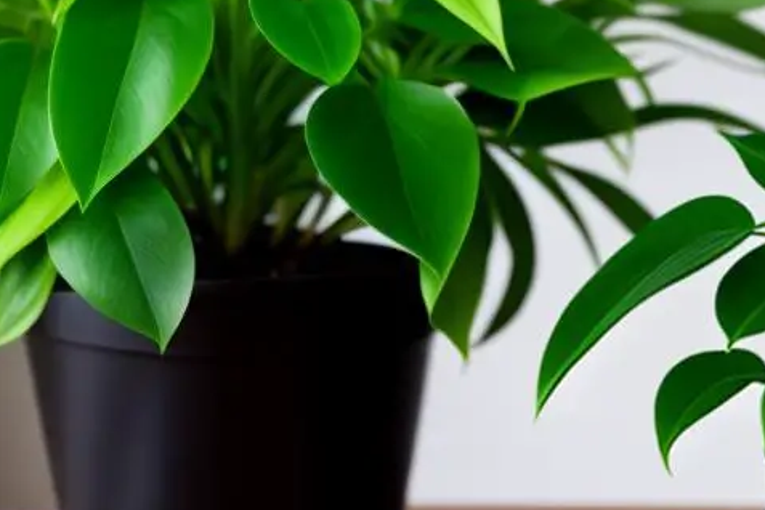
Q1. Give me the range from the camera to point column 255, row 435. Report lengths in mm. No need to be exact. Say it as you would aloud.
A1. nine hundred fifty-one millimetres

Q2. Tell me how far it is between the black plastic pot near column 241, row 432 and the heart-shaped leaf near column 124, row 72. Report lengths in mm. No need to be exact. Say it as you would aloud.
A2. one hundred fifty-two millimetres

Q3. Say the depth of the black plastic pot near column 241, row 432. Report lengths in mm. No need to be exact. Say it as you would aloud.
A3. nine hundred fifty millimetres

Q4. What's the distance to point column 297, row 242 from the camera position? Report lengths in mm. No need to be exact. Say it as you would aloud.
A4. one thousand eighteen millimetres

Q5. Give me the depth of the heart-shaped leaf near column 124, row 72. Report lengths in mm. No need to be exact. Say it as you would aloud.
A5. eight hundred seventy-five millimetres

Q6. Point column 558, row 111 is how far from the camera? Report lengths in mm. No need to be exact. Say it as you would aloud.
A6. nine hundred ninety-three millimetres

